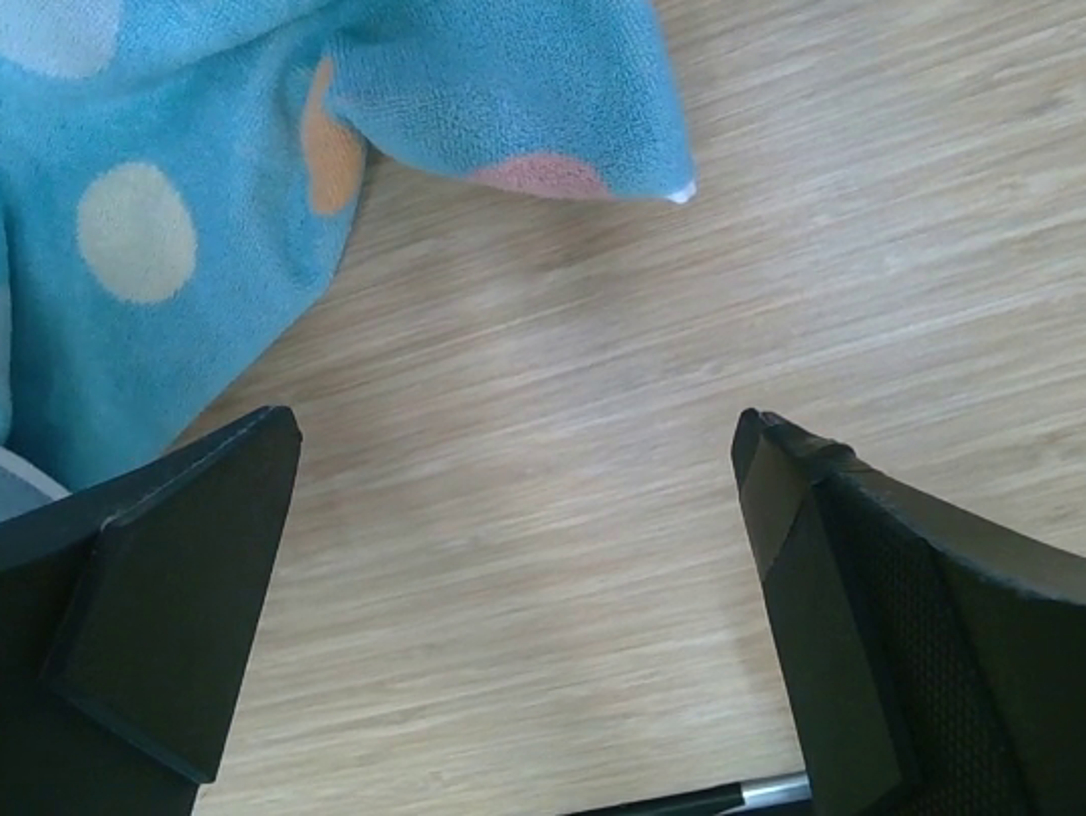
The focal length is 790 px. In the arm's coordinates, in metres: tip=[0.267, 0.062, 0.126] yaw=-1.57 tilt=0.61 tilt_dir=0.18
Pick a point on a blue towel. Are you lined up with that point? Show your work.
Blue towel: pixel (148, 59)
Spot straight below the gripper: (560, 293)
Error right in the picture ~ -0.117 m
Error up in the picture ~ 0.071 m
Picture right, in the arm's axes = (cos(yaw), sin(yaw)) = (cos(-1.57), sin(-1.57)) = (0.001, -1.000)
Picture up, in the arm's axes = (-sin(yaw), cos(yaw)) = (1.000, 0.001)
Move = error right * picture right + error up * picture up = -0.117 * (0.001, -1.000) + 0.071 * (1.000, 0.001) = (0.071, 0.117) m
Target = tip + move = (0.267, 0.062) + (0.071, 0.117) = (0.338, 0.179) m
Distance to move = sqrt(0.071**2 + 0.117**2) = 0.137 m
Lined up (within 0.02 m)? 0.137 >= 0.02, so no
